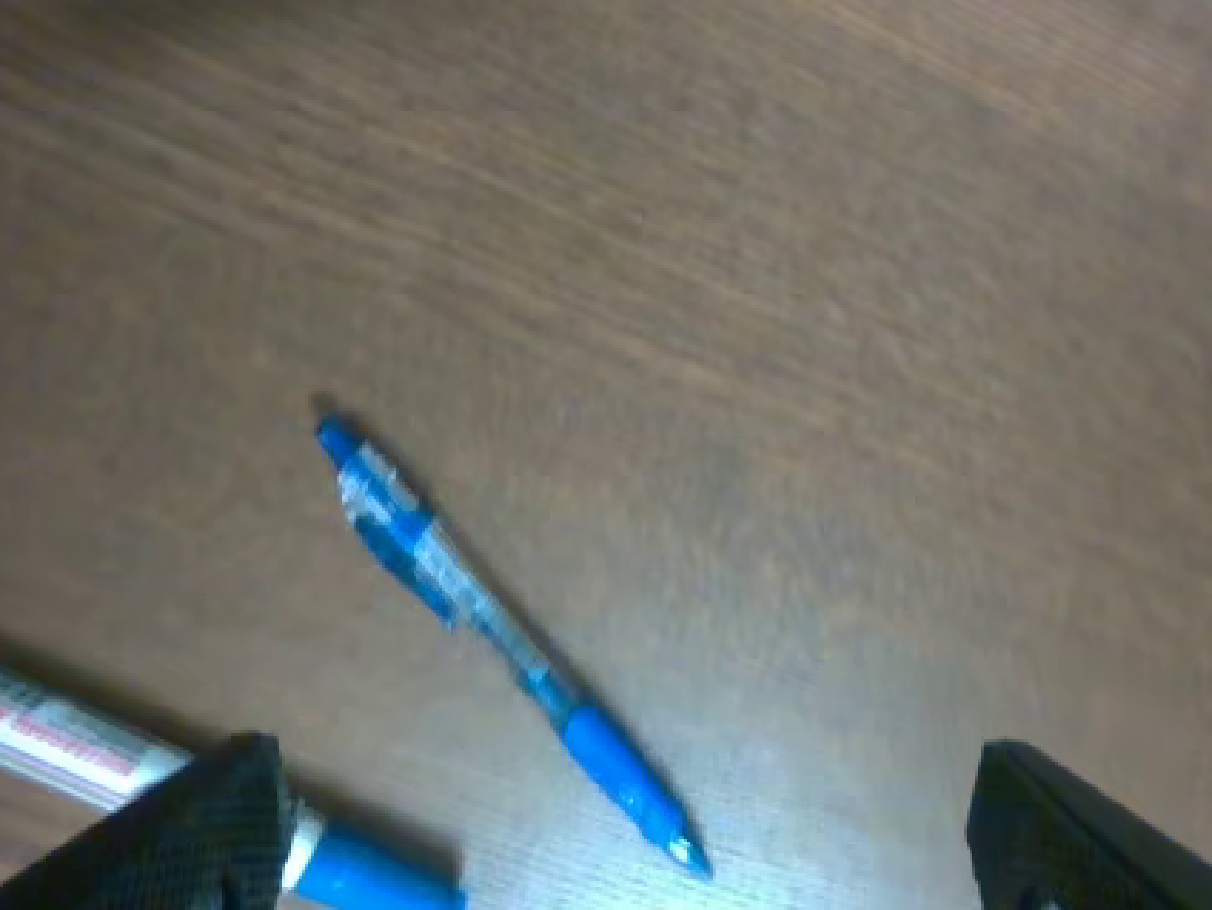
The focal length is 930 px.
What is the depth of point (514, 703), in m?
0.23
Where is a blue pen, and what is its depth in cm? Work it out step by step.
Location: (397, 526)
Endpoints: (317, 433), (706, 878)
Size in pixels = √((706 - 317)² + (878 - 433)²) = 591 px
Real size ≈ 14.6 cm
Depth = focal length × real size / size in pixels = 930 × 14.6 / 591 = 23.0 cm
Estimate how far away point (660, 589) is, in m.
0.23
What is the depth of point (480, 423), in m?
0.22
